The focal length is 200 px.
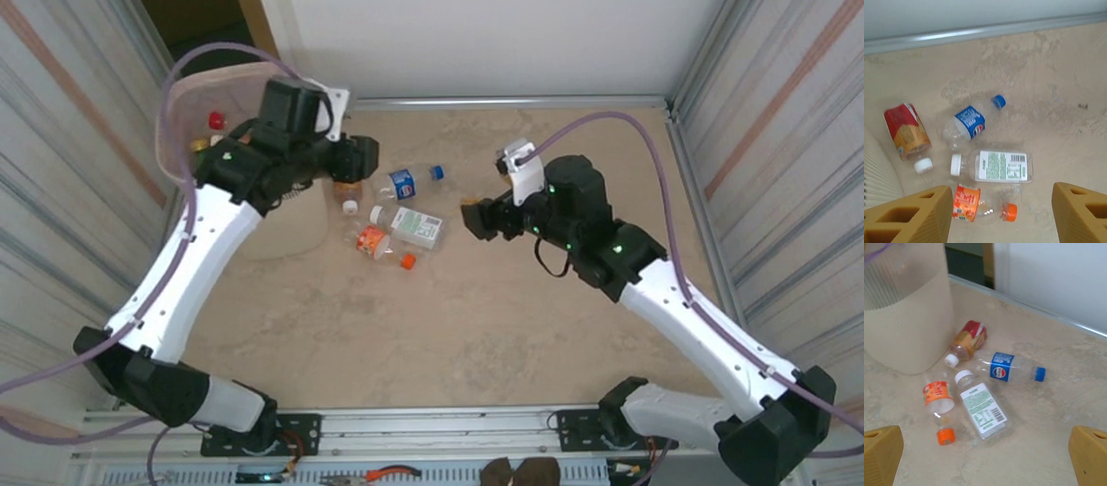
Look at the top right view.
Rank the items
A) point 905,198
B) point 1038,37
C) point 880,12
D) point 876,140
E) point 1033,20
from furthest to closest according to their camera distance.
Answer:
point 1033,20 → point 1038,37 → point 880,12 → point 876,140 → point 905,198

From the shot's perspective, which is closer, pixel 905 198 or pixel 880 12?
pixel 905 198

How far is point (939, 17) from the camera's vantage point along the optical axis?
1.832ft

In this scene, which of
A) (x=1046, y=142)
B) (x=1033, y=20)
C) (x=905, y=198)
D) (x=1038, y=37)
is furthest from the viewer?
(x=1033, y=20)

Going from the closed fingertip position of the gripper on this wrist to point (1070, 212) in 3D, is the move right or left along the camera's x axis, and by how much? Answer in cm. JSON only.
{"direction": "right", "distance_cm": 2.3}

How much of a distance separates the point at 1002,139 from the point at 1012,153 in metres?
0.058

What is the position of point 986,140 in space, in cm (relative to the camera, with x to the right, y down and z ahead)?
(0.3, 4.1, 43.5)

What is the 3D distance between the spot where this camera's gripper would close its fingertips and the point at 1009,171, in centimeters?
28.9

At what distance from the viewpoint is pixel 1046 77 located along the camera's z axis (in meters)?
0.523

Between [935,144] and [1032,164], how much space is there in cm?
20.4

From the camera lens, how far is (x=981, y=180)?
1.204ft

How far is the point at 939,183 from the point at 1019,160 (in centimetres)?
16.2

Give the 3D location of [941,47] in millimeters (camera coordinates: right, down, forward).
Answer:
(-112, -190, 514)

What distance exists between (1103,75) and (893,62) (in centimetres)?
57.0

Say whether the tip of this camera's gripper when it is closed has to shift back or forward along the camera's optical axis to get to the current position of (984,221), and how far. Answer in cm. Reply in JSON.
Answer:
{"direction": "forward", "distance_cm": 25.1}

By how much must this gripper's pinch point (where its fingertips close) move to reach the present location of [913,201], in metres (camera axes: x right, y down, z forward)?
(-0.034, -0.003, -0.017)

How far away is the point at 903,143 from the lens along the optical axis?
0.359 m

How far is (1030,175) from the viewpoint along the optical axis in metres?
0.375

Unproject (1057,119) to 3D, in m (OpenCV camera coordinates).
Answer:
(0.177, -0.004, 0.477)

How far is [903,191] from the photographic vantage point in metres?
0.377

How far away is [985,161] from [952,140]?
0.075 meters

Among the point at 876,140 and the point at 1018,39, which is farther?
the point at 1018,39

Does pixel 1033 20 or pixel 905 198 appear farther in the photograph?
pixel 1033 20

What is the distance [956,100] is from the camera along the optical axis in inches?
18.20

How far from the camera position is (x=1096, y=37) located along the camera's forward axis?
612 mm

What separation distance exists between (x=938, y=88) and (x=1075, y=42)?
43.8cm

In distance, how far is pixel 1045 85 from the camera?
0.512 meters
